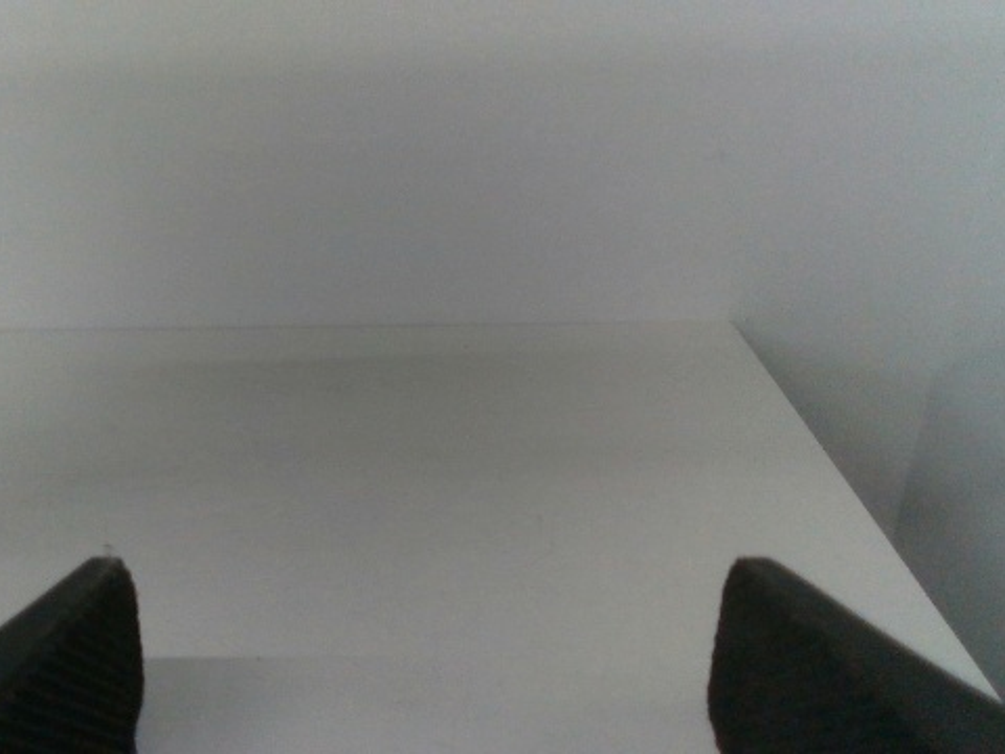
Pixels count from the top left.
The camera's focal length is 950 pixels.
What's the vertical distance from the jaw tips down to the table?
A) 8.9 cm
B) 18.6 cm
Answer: B)
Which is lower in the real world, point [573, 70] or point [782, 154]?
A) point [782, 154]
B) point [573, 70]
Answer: A)
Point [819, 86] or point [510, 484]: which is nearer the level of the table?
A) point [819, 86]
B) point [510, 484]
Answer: B)
